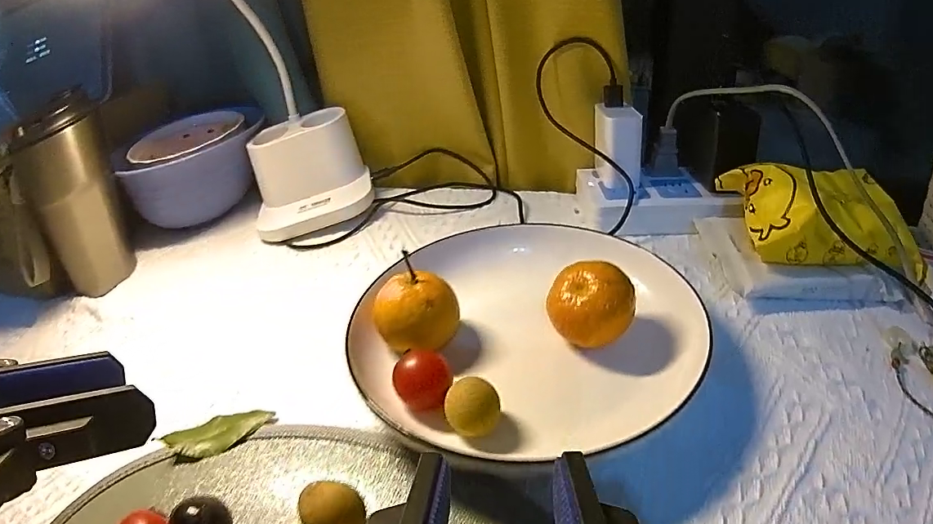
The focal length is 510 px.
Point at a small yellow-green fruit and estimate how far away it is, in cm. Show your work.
Location: (473, 406)
Edge pixels: (455, 433), (489, 382)
Size in the image = sqrt((489 - 455)^2 + (433 - 382)^2) = 61 px
Real size ≈ 2.5 cm
Distance = focal length * real size / size in the image = 510 * 2.5 / 61 = 20.9 cm
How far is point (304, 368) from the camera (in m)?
0.262
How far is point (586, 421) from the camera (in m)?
0.221
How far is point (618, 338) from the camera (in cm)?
25.8
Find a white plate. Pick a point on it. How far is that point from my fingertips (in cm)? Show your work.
Where the fingertips would meet: pixel (505, 474), depth ≈ 12.9 cm
White plate: pixel (663, 299), depth ≈ 26.4 cm
Ahead = object depth - fingertip depth = 26.4 - 12.9 = 13.5 cm
Right of the fingertips ≈ 8.7 cm
Down from the fingertips ≈ -5.6 cm
Total distance = sqrt(ahead^2 + right^2 + down^2) = sqrt(13.5^2 + 8.7^2 + (-5.6)^2) = 17.0 cm
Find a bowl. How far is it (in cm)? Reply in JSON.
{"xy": [189, 177], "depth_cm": 34.5}
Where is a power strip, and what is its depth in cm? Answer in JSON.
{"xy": [646, 197], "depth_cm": 34.6}
